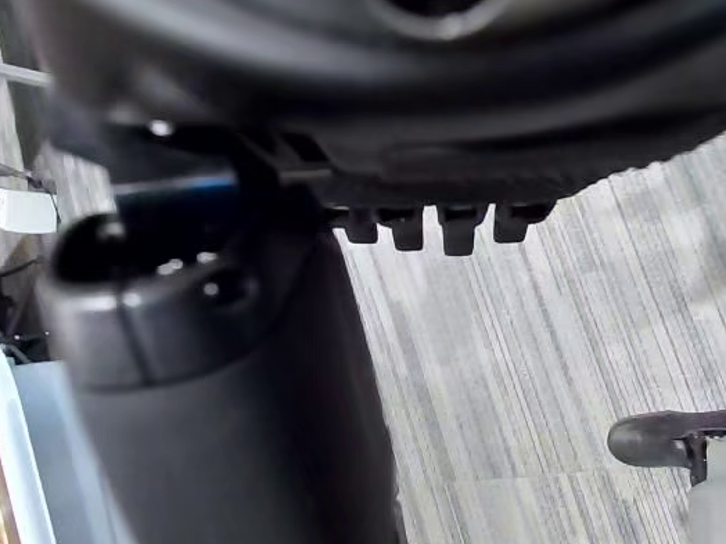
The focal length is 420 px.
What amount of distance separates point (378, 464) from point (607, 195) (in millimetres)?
647

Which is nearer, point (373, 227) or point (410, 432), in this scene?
point (373, 227)

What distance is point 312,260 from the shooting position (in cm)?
6.6

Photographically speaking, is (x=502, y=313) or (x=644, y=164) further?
(x=502, y=313)

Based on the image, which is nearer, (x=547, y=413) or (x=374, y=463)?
(x=374, y=463)

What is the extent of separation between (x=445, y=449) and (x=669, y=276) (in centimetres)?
50.7

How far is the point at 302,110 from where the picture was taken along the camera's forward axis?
53 mm

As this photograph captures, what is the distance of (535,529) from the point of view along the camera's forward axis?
0.714m

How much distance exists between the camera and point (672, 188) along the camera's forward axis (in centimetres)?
55.2

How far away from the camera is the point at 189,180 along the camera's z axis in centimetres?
5.8

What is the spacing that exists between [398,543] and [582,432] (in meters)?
0.690

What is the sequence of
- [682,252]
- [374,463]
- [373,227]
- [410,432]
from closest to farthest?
[374,463], [373,227], [682,252], [410,432]

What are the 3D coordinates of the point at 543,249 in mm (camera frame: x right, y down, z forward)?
(291, -35, 658)

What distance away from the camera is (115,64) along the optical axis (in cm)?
5.3

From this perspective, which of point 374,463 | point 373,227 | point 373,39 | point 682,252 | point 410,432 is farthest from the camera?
point 410,432

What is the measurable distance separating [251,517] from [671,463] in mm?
716

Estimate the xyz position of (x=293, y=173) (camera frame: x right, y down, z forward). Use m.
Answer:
(-0.010, -0.015, 0.065)

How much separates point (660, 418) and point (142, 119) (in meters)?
0.729

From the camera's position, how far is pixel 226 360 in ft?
0.175

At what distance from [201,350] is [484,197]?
0.055 metres

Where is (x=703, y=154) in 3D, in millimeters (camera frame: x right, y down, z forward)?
(449, -156, 533)

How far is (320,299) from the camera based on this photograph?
2.62 inches

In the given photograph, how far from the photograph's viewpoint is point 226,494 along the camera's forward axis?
5.8 cm
